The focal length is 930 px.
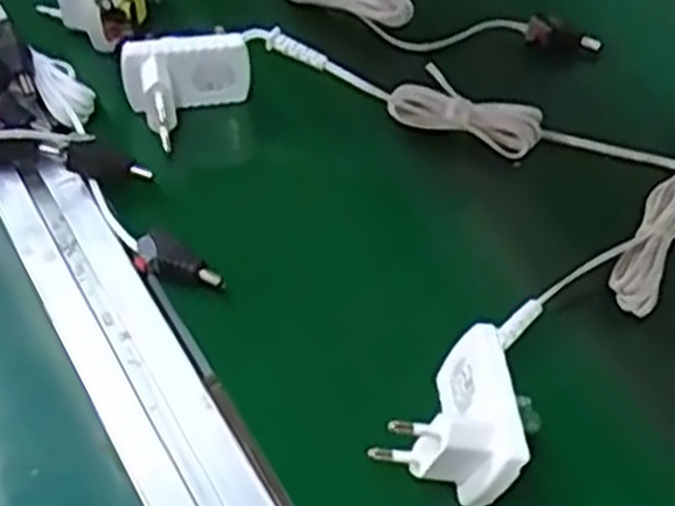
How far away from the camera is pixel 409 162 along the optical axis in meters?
0.487

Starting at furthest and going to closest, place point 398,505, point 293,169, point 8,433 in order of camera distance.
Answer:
point 293,169 > point 398,505 > point 8,433

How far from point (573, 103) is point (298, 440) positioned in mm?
255

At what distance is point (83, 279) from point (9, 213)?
56mm

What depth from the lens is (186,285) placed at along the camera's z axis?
0.393 metres

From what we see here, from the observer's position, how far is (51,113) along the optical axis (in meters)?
0.452

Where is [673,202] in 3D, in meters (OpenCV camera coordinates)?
(0.151, -0.023, 0.419)

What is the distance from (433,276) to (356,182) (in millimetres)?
67

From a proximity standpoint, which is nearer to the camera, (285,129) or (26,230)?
(26,230)

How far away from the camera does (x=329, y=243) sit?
0.507m

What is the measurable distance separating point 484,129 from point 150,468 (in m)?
0.230

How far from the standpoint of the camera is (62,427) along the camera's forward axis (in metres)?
0.340

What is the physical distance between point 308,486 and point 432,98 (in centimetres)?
19.7

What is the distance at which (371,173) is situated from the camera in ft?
1.620

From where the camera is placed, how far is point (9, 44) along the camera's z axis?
0.459 m

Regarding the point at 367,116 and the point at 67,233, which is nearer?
the point at 67,233

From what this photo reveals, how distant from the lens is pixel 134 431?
0.350m

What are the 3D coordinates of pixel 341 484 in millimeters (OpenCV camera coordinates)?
(2, 112, 446)

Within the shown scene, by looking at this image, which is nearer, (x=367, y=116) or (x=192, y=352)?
(x=192, y=352)

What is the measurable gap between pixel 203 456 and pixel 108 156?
0.153 m

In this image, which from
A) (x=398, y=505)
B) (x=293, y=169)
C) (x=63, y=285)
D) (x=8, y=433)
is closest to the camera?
(x=8, y=433)

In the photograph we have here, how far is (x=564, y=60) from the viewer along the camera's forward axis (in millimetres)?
524

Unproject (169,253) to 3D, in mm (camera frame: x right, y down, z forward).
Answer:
(-70, 0, 391)
